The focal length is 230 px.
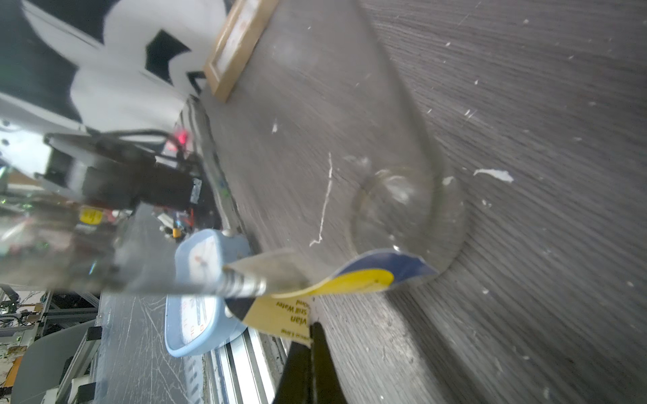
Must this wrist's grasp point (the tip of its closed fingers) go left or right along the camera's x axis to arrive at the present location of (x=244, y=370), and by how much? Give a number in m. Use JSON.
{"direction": "left", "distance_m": 0.058}

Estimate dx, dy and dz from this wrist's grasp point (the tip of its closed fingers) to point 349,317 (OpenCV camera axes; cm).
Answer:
(2.3, 1.7, 4.9)

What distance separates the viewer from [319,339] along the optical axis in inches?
3.17

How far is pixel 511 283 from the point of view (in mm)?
99

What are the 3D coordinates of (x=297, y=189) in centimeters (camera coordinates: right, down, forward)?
(-1.3, -1.2, 19.6)

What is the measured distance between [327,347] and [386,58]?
182 mm

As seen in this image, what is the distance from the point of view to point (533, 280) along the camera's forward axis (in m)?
0.095

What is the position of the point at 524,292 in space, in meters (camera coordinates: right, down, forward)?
(0.090, 0.035, 0.095)

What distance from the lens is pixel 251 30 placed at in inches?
12.91

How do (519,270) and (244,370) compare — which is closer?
(519,270)

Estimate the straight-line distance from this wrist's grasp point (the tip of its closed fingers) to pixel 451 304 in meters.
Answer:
0.070

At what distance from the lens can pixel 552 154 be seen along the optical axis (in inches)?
3.92

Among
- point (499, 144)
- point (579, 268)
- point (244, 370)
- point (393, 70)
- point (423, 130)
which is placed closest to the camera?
point (579, 268)

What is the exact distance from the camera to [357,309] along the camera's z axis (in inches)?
5.60

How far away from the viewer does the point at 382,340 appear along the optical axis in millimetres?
128

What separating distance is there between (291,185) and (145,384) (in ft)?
1.117

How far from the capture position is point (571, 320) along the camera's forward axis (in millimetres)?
86

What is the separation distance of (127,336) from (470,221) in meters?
0.545

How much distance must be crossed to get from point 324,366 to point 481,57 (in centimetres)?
16.4

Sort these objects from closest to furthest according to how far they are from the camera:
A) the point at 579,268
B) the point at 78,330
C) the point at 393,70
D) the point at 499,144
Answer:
1. the point at 579,268
2. the point at 499,144
3. the point at 393,70
4. the point at 78,330

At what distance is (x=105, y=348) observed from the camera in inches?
19.03

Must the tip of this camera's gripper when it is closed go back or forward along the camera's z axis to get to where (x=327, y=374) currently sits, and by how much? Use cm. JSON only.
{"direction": "back", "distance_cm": 2.9}

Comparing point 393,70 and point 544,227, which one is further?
point 393,70

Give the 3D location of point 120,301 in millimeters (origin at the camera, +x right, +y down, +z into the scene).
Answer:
(-416, 199, 493)

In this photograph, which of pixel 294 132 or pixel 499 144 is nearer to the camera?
pixel 499 144

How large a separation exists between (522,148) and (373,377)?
134 mm

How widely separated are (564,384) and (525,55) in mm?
137
